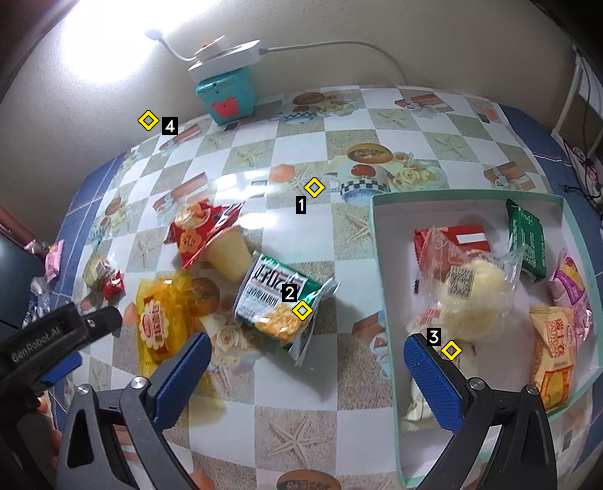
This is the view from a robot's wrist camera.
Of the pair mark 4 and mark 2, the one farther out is mark 4.
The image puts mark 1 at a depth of 23.1 centimeters.
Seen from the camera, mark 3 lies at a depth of 13.3 centimeters.
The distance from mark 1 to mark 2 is 13.5 centimeters.
